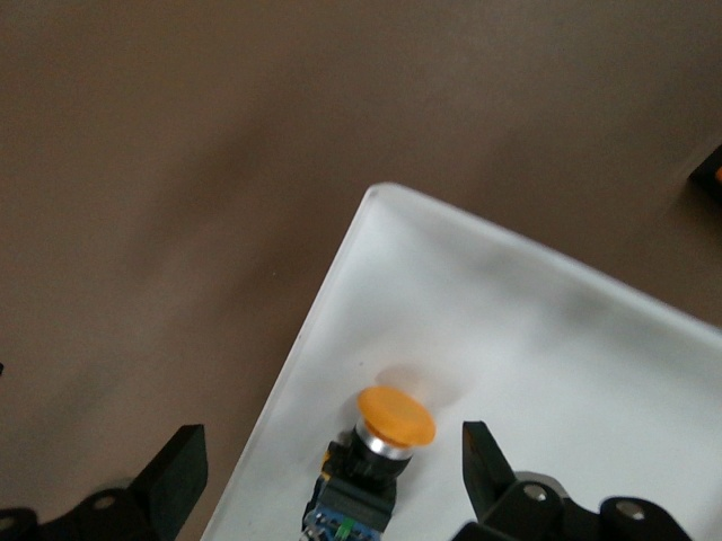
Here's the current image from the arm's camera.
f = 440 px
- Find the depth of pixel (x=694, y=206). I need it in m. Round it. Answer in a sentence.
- From the lens, pixel (x=694, y=206) is about 0.40 m away.
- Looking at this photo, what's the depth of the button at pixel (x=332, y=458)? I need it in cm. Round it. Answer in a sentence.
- The range from the camera to the button at pixel (x=332, y=458) is 24 cm.
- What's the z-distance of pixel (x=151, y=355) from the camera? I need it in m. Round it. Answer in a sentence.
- In camera coordinates, pixel (x=151, y=355) has a depth of 0.45 m.
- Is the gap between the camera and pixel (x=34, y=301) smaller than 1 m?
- yes
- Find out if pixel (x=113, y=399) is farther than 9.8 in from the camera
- yes
